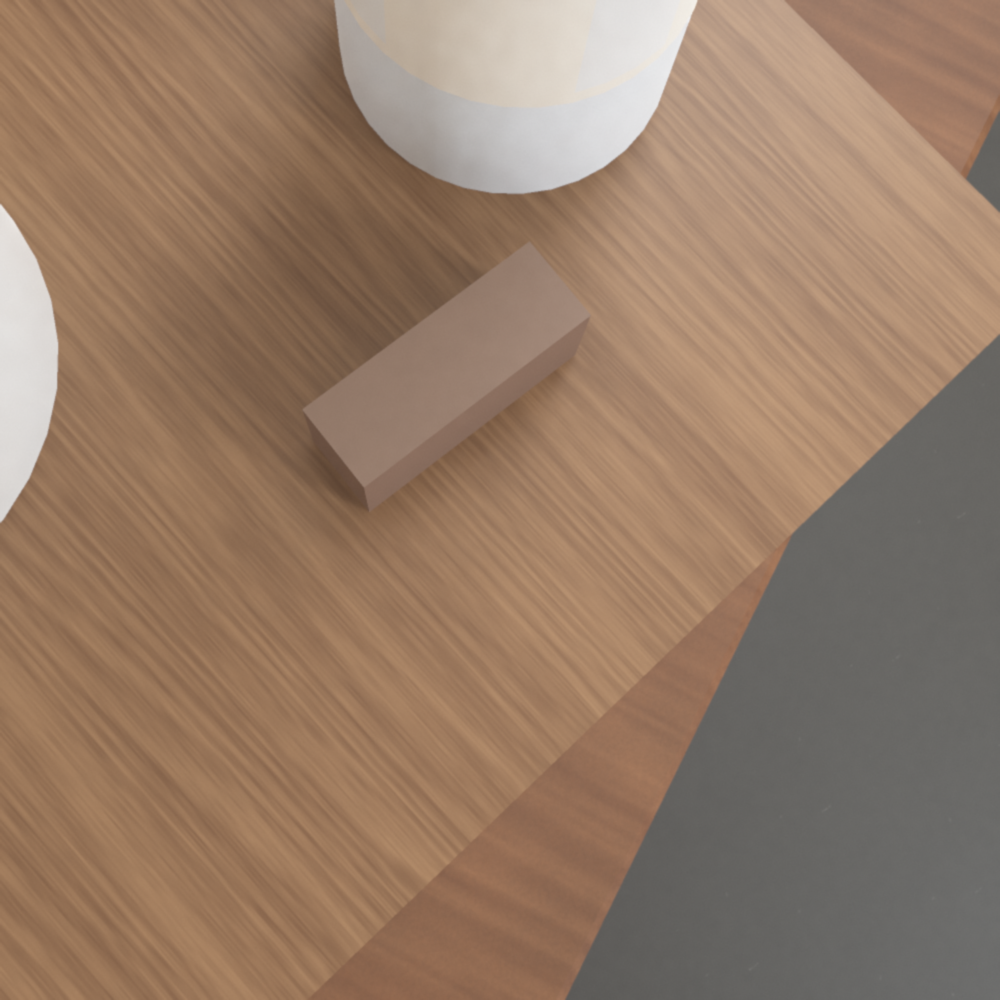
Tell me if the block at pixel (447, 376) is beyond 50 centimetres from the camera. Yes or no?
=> No.
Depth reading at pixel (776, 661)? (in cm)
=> 121.4 centimetres.
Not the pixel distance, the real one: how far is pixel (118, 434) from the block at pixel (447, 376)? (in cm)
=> 7.4 centimetres.
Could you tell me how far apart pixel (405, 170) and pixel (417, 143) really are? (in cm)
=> 1.2 centimetres.
